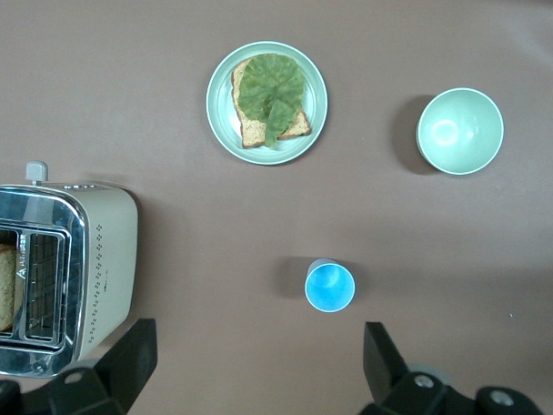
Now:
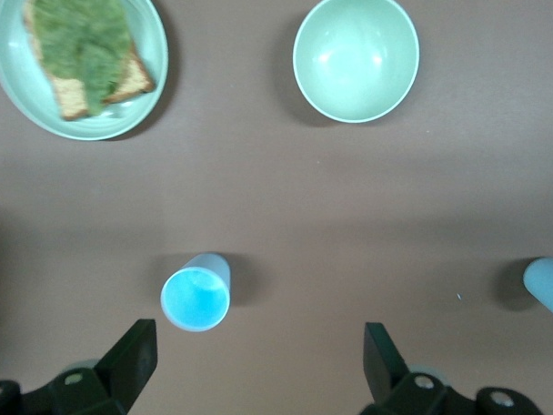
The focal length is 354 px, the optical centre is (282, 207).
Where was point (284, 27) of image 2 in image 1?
[404, 103]
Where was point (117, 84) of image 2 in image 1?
[288, 127]
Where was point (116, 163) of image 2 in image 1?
[269, 183]
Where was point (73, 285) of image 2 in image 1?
[215, 272]
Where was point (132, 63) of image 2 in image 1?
[300, 115]
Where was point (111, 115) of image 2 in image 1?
[274, 148]
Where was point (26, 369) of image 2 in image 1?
[161, 339]
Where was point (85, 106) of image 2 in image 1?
[260, 139]
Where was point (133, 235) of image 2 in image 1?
[270, 238]
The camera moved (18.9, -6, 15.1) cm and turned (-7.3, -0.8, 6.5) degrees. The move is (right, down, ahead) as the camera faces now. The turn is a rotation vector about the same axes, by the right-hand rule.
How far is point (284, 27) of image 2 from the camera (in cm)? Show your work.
Match in image 1: (404, 103)
Lens distortion: small
Corrected for the turn = (404, 103) rotated by (7.3, 0.8, -6.5) degrees = (400, 37)
Disparity in x = 400 - 284 = 116 px
Pixels from centre = 400 - 282 = 118 px
Depth = (focal length * move right - pixels from centre * move ahead) / disparity = (354 * 18.9 - 118 * 15.1) / 116 = (6690.6 - 1781.8) / 116 = 4908.8 / 116 = 42.3 cm
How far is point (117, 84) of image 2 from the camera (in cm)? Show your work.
Match in image 1: (288, 127)
Lens distortion: small
Corrected for the turn = (288, 127) rotated by (7.3, 0.8, -6.5) degrees = (281, 78)
Disparity in x = 281 - 117 = 164 px
Pixels from centre = 281 - 282 = -1 px
Depth = (focal length * move right - pixels from centre * move ahead) / disparity = (354 * 18.9 - (-1) * 15.1) / 164 = (6690.6 - (-15.1)) / 164 = 6705.7 / 164 = 40.9 cm
